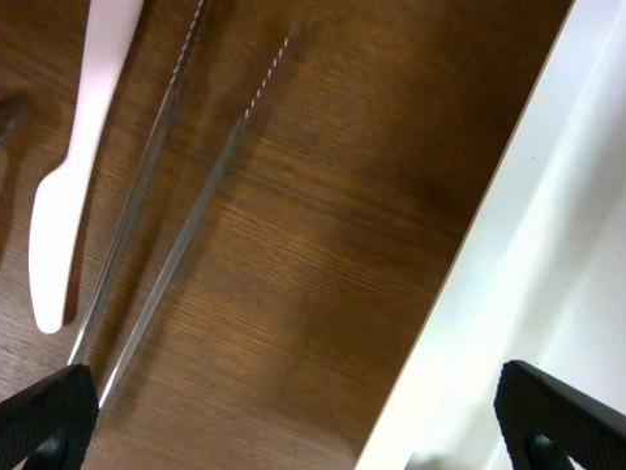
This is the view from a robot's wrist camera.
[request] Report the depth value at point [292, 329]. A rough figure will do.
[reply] 20 centimeters
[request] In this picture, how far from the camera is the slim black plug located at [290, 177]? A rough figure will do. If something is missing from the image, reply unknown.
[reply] unknown
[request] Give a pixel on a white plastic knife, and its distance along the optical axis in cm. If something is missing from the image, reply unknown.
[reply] [77, 170], 19 centimeters
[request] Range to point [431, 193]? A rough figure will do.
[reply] 20 centimeters
